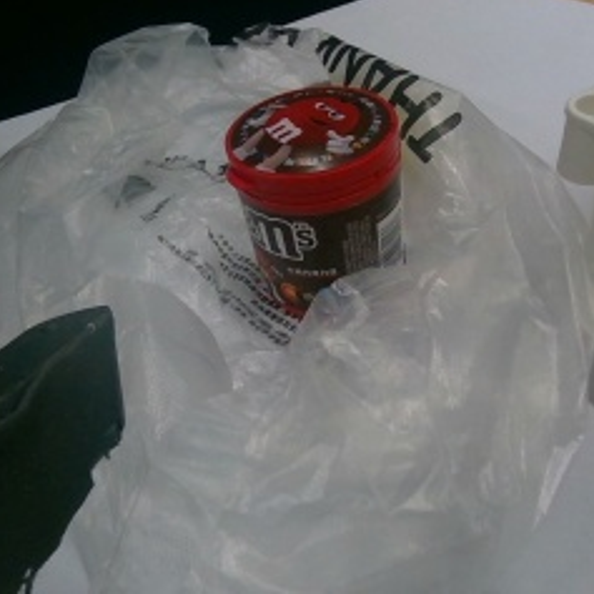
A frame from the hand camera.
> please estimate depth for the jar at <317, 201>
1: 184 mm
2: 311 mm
1
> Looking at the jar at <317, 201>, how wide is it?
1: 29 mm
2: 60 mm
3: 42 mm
2
